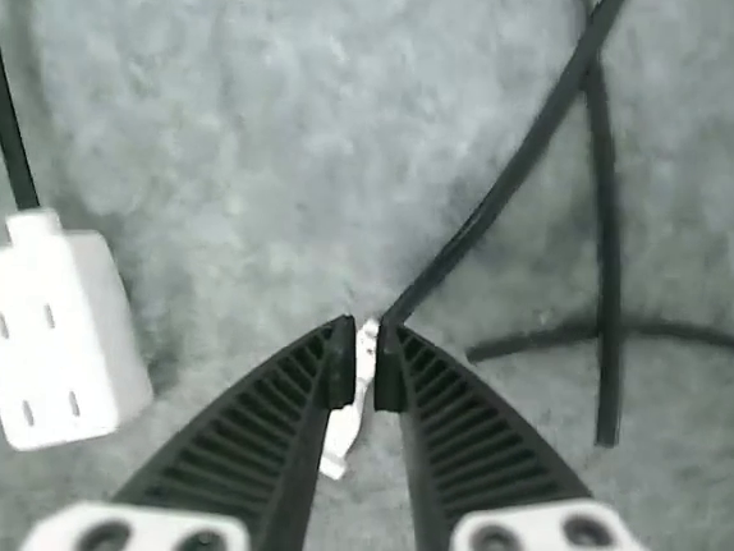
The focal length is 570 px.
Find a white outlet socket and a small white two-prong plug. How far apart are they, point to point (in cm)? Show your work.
White outlet socket: pixel (55, 335), depth ≈ 13.6 cm
Small white two-prong plug: pixel (344, 428), depth ≈ 15.4 cm
Difference across the image ≈ 7.1 cm
Depth difference = 15.4 - 13.6 = 1.8 cm
Distance = sqrt(difference across the image^2 + depth difference^2) = sqrt(7.1^2 + 1.8^2) = 7.3 cm
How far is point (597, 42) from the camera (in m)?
0.15
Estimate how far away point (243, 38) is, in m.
0.15
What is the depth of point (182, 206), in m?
0.15
